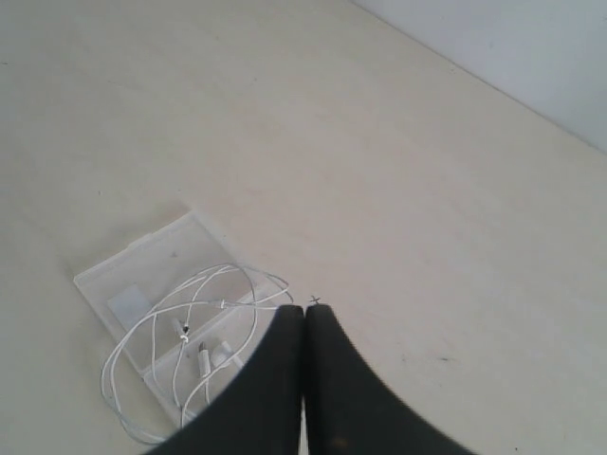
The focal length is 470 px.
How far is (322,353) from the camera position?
91 mm

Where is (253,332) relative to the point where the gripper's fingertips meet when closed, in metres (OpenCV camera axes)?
(-0.038, 0.058, 0.233)

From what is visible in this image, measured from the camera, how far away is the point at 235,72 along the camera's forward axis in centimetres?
54.1

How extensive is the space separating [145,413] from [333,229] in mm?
208

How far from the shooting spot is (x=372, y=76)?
0.58 meters

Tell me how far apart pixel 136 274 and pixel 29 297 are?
7.4 cm

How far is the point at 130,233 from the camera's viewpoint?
1.283 feet

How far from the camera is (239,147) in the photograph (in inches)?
18.43

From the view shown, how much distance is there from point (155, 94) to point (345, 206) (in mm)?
239

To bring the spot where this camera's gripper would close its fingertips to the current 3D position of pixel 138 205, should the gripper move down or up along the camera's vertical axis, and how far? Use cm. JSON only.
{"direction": "up", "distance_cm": 3.8}

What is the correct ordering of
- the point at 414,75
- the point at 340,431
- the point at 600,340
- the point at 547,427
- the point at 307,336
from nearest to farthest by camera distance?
the point at 340,431 < the point at 307,336 < the point at 547,427 < the point at 600,340 < the point at 414,75

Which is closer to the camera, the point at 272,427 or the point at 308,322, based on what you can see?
the point at 272,427

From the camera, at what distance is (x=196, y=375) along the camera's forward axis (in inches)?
12.93

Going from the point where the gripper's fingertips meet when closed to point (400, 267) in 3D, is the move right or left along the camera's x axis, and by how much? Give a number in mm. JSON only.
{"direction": "right", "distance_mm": 84}

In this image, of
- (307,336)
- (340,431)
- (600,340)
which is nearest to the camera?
(340,431)

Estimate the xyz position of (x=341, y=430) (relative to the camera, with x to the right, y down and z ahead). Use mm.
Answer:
(6, 31, 66)

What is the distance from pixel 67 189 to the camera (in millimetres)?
410

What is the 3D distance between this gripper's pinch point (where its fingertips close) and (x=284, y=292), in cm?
25.9

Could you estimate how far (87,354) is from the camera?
0.33m

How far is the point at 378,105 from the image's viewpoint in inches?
21.33

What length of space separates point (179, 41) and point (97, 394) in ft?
1.35

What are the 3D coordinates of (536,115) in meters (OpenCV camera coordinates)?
(0.285, -0.116, 0.574)

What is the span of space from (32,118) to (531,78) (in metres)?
0.54

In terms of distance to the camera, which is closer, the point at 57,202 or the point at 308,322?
the point at 308,322

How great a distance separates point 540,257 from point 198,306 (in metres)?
0.31

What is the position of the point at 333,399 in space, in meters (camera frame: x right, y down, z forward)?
(0.005, 0.030, 0.075)
